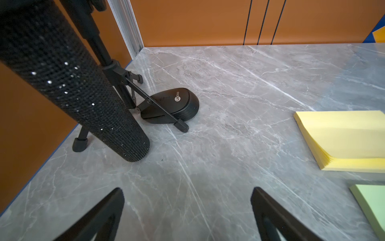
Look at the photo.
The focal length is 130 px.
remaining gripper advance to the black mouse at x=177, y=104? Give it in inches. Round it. 5
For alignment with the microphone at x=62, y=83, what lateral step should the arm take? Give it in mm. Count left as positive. 78
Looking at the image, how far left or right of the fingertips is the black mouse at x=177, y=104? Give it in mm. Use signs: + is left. 16
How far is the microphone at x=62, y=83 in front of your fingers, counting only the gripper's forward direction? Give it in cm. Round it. 2
